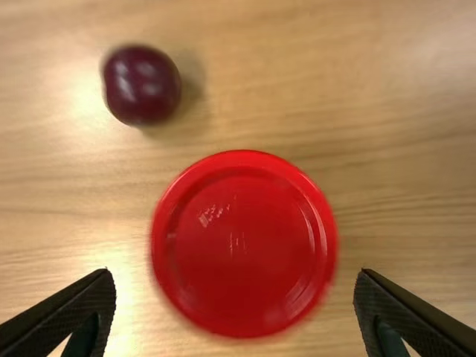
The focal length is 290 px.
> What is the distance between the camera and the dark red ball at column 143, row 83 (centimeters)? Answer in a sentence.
In this image, the depth of the dark red ball at column 143, row 83 is roughly 17.5 cm.
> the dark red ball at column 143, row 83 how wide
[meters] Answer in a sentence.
The dark red ball at column 143, row 83 has a width of 0.047 m.
